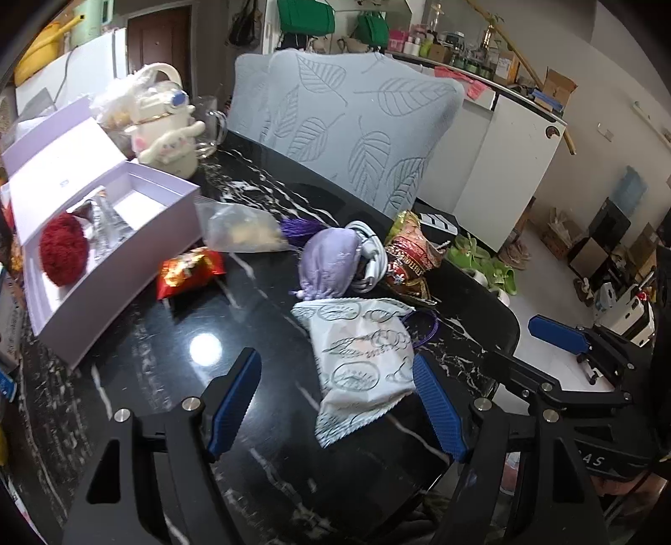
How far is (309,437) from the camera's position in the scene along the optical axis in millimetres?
152

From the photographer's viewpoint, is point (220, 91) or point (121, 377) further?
point (220, 91)

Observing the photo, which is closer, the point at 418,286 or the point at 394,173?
the point at 418,286

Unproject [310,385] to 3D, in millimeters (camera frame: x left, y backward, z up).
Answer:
(17, -176, -73)

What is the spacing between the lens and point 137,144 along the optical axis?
0.764ft

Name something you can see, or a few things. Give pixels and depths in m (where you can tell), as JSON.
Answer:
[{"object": "black table", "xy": [252, 461], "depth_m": 0.135}, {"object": "gold-red wrapper", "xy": [409, 256], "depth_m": 0.204}, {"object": "red snack packet", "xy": [191, 272], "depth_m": 0.193}, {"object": "clear bag", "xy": [241, 229]}, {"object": "red pom-pom", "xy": [63, 251]}, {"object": "pale printed pouch", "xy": [363, 367], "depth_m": 0.145}]

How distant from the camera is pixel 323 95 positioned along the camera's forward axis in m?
0.429

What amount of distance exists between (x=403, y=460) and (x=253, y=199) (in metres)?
0.326

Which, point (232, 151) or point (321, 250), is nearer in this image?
point (321, 250)

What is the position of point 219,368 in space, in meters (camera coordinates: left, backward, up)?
(0.086, -0.174, -0.064)

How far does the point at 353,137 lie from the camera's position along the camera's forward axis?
1.400ft

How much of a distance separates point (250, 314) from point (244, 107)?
90.2 centimetres

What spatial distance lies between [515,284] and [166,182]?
5.467 ft

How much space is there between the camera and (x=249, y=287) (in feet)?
0.734

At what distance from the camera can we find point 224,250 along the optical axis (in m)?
0.205

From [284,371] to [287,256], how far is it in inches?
4.63

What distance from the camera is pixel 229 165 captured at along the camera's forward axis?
1.211ft

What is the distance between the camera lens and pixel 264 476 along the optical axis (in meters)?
0.129
